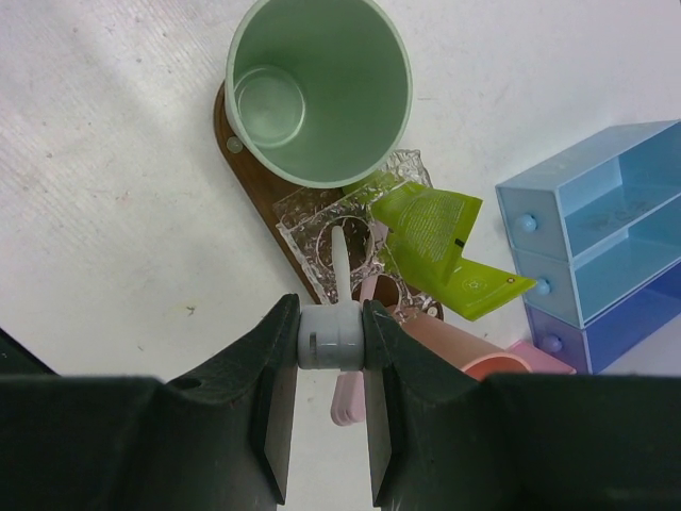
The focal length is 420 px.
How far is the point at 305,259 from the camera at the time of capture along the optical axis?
10.18 inches

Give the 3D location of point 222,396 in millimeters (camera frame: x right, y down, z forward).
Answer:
(-17, 22, 63)

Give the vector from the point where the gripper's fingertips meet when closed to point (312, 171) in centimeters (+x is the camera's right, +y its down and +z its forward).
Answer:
(-1.1, -6.1, 6.9)

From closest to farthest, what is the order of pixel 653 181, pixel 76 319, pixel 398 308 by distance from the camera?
1. pixel 398 308
2. pixel 76 319
3. pixel 653 181

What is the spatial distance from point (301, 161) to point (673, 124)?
37.1cm

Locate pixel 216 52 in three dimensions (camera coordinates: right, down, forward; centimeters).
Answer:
(-8.9, -14.6, 30.2)

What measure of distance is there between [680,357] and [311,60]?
2.035ft

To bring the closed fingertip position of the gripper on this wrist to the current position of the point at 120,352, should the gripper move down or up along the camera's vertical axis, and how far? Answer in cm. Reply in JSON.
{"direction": "down", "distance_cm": 6.0}

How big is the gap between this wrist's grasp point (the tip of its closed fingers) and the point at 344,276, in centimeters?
4.5

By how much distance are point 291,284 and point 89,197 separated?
0.168 m

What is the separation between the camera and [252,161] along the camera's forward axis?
0.999 ft

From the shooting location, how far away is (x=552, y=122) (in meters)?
0.427

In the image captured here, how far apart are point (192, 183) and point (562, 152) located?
36.9 centimetres

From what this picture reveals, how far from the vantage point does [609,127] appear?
453mm

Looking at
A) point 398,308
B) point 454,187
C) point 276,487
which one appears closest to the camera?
point 276,487

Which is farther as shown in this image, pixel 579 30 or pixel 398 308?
pixel 579 30

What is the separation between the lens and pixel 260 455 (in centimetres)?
6.9

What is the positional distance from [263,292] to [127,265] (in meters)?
0.109

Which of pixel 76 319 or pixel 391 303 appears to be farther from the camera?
pixel 76 319

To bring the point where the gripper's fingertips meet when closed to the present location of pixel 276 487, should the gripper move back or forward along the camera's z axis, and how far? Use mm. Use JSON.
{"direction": "back", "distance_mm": 63}

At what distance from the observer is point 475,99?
38.8cm

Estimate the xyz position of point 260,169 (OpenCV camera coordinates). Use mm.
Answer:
(-57, -62, 308)

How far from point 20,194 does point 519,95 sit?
0.427 metres

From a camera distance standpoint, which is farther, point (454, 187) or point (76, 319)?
point (454, 187)

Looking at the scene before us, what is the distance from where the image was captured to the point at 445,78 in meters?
0.372

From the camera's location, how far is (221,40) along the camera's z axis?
0.302 meters

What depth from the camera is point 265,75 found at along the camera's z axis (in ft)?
0.968
